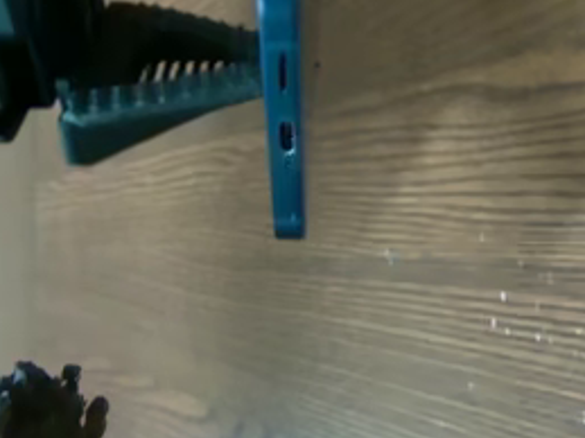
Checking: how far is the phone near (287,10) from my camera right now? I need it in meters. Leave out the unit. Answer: 0.132
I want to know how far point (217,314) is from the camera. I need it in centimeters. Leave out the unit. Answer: 45.4
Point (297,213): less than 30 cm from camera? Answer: yes
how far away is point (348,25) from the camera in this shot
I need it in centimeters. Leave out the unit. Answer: 33.5
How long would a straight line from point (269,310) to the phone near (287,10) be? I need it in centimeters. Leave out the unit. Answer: 28.2
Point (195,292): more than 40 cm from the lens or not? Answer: yes
